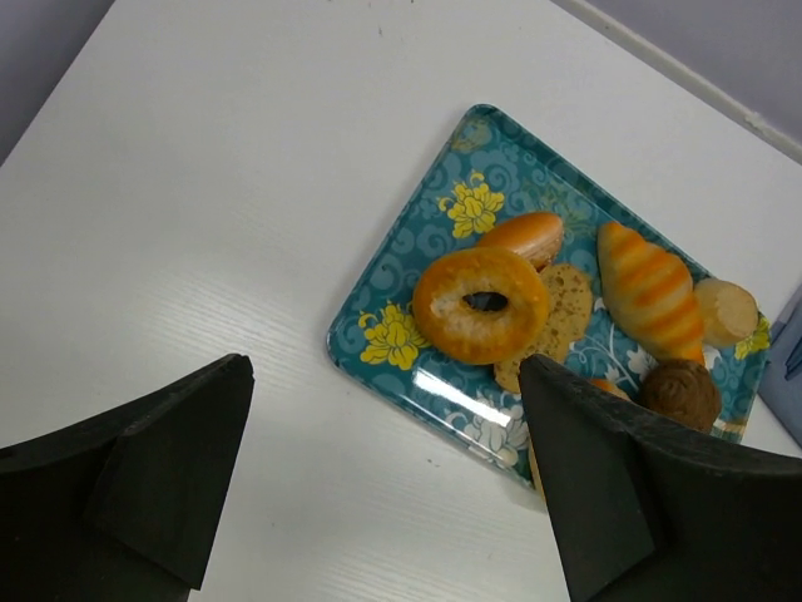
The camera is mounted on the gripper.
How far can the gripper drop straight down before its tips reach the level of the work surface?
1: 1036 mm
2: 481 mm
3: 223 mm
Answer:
3: 223 mm
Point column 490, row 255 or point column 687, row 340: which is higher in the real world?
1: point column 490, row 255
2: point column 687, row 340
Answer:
1: point column 490, row 255
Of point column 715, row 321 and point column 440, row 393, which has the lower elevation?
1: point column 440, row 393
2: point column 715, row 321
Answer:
1: point column 440, row 393
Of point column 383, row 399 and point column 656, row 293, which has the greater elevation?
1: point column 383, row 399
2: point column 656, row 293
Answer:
2: point column 656, row 293
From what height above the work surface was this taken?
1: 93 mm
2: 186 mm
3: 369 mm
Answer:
3: 369 mm
